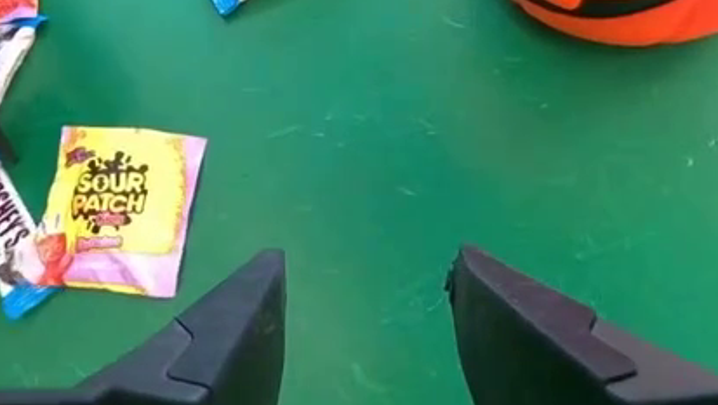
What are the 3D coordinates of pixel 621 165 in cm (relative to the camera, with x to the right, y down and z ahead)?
(11.6, -1.7, 25.7)

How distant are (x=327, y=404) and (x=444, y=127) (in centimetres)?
13.5

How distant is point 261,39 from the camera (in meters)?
0.301

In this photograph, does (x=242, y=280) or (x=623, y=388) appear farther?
(x=242, y=280)

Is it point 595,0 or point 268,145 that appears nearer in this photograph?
point 595,0

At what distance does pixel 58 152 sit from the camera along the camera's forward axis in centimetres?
29.0

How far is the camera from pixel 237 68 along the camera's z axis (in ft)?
0.972

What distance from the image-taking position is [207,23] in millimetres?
308

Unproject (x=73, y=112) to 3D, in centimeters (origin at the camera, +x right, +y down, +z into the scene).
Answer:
(-15.8, -5.0, 29.8)

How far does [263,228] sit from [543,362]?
20.3 centimetres

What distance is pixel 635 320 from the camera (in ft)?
0.771

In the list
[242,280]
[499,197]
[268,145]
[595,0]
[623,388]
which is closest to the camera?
[623,388]

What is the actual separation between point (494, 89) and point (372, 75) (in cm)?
6.0

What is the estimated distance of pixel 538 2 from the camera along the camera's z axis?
0.825 ft

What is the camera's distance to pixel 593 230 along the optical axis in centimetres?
24.9

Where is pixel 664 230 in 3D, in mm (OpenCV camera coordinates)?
(128, 11, 246)

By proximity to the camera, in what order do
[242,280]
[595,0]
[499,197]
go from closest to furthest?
[242,280] < [595,0] < [499,197]

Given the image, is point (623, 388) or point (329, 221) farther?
point (329, 221)

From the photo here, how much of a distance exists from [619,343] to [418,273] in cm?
18.0

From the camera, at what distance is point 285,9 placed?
306 mm

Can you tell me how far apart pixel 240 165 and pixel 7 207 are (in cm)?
12.3

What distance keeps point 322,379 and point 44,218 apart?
15.8 cm

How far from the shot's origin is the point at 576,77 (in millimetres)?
274
